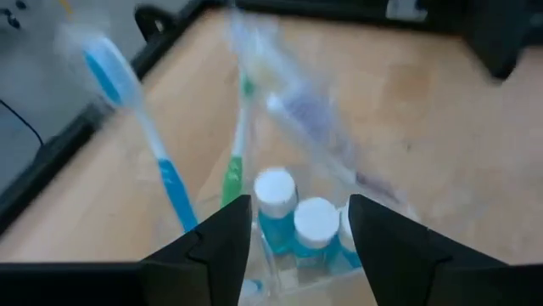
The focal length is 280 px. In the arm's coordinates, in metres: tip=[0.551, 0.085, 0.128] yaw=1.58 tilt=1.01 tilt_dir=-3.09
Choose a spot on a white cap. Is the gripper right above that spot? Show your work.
White cap: pixel (316, 212)
Spot straight below the gripper: (300, 240)
Gap right in the picture ≈ 0.009 m
Gap up in the picture ≈ 0.013 m
Picture right, in the arm's axes = (cos(yaw), sin(yaw)) = (cos(1.58), sin(1.58)) = (-0.009, 1.000)
Picture up, in the arm's axes = (-sin(yaw), cos(yaw)) = (-1.000, -0.009)
Move = gap right × picture right + gap up × picture up = 0.009 × (-0.009, 1.000) + 0.013 × (-1.000, -0.009) = (-0.013, 0.009) m
New position = tip + move = (0.551, 0.085) + (-0.013, 0.009) = (0.538, 0.094) m
Distance to move = √((-0.013)² + 0.009²) = 0.016 m
Lined up (within 0.02 m)? 0.016 < 0.02, so yes
